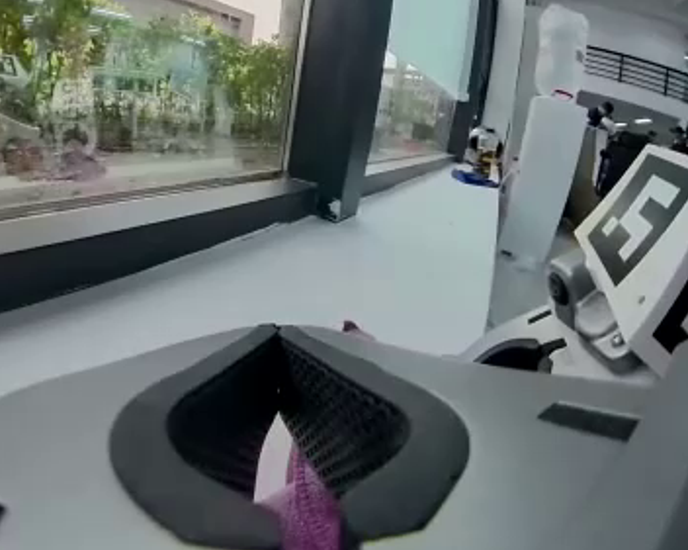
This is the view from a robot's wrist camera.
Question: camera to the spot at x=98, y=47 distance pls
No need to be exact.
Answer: 0.17 m

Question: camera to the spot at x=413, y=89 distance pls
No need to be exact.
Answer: 0.93 m

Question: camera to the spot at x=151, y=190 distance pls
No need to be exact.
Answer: 0.29 m

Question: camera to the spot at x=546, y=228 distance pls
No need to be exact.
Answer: 1.50 m

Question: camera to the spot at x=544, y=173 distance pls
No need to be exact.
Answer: 1.39 m

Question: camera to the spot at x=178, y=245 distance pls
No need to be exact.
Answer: 0.28 m

